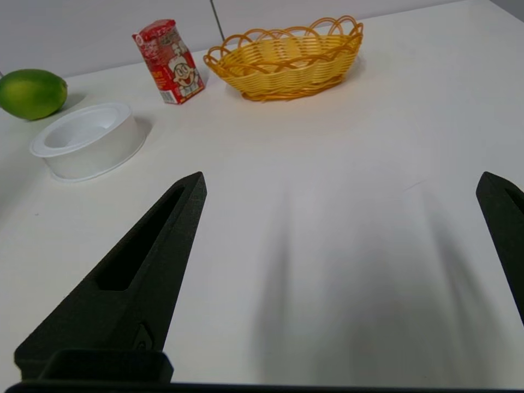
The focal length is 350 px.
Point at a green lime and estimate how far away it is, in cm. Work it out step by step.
Location: (31, 89)
Opposite edges: (30, 69), (30, 119)
Size in pixels = 119 - 69 = 50 px
True size ≈ 6.4 cm
Distance = focal length * true size / size in pixels = 350 * 6.4 / 50 = 44.8 cm
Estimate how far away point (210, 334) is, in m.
0.203
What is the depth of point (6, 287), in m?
0.255
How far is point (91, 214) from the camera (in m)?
0.305
